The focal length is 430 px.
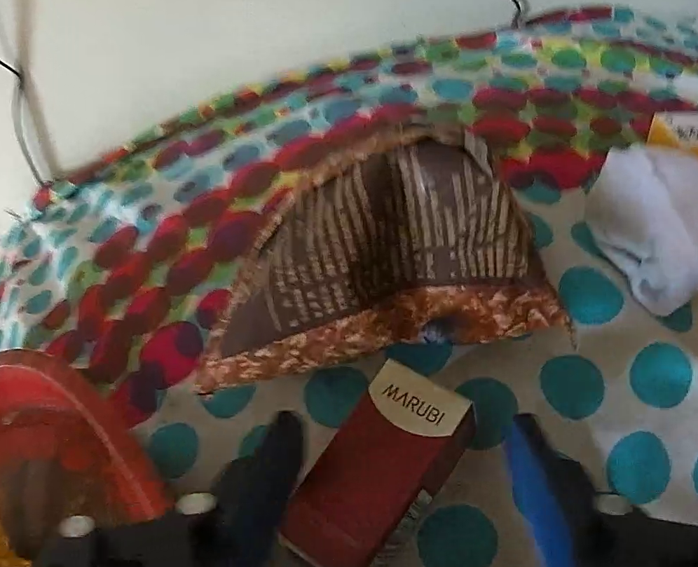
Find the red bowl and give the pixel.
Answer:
(82,416)

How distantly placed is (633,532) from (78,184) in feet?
1.250

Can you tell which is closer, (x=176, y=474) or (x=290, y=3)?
(x=176, y=474)

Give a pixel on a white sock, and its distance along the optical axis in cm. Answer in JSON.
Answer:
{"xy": [657, 234], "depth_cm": 11.5}

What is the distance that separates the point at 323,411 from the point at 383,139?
3.70 inches

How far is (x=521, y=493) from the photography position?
3.49 inches

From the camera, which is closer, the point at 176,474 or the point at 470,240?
the point at 470,240

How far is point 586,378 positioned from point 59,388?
0.198m

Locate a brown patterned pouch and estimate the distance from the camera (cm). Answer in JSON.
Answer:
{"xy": [384, 255], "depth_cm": 12.0}

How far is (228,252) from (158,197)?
0.291 ft

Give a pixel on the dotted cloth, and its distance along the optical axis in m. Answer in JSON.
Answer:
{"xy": [657, 451], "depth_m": 0.106}

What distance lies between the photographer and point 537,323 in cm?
10.8

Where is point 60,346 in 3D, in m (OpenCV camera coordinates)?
(-0.165, 0.033, 0.203)

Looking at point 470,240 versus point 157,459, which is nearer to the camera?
point 470,240

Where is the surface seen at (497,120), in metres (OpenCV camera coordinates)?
(0.079, -0.090, 0.213)

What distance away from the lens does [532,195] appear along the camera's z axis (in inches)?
6.94

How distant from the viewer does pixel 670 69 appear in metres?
0.200

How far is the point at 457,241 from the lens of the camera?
117mm

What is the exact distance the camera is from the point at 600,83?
21.8cm

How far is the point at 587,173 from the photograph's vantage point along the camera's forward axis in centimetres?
17.8

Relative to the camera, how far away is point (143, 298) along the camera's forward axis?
20.5 cm
